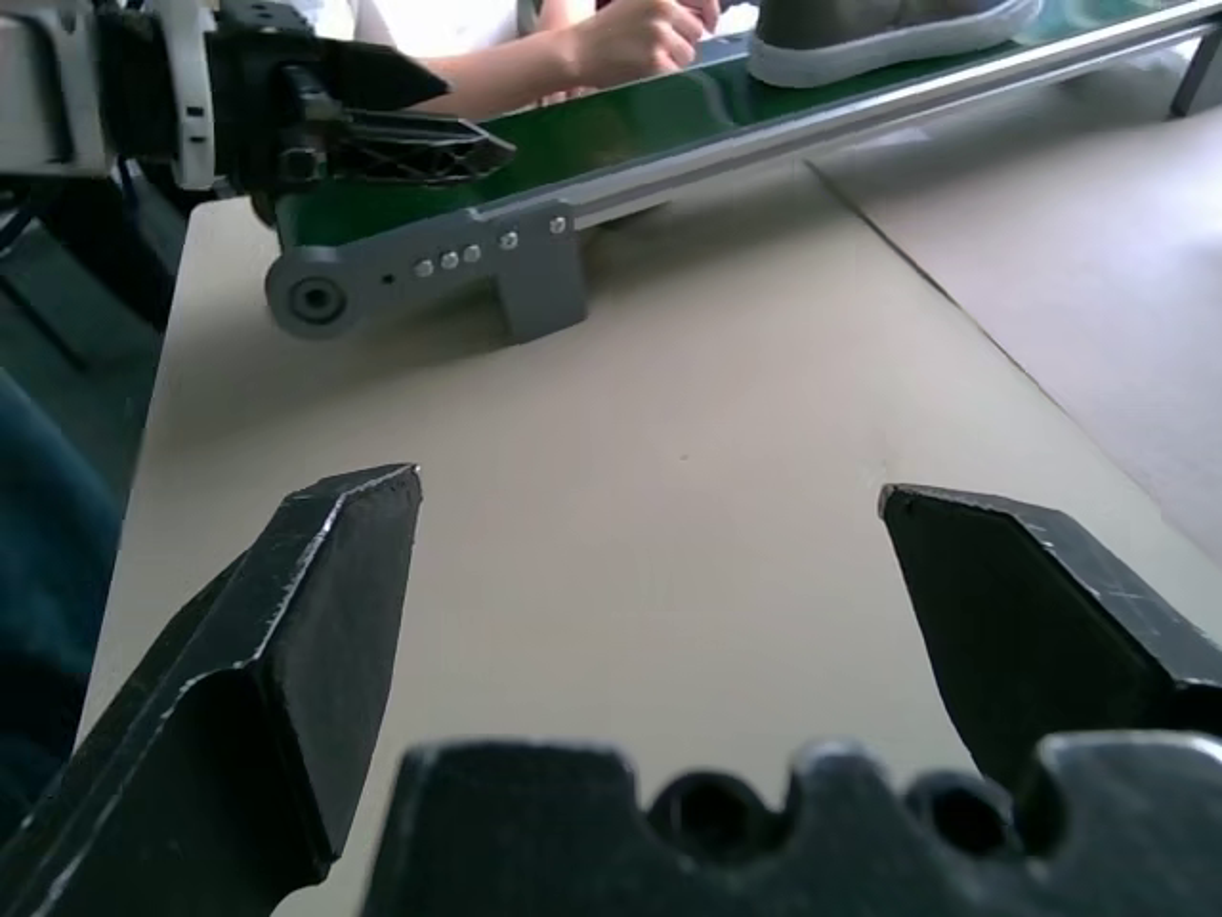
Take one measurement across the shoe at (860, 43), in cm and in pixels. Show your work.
Physical size ≈ 12.9 cm
Opposite edges: (751, 43), (1003, 43)
Apparent size = 1003 - 751 = 252 px
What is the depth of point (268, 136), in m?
0.272
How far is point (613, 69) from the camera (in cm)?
50.3
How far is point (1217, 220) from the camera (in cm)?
39.2
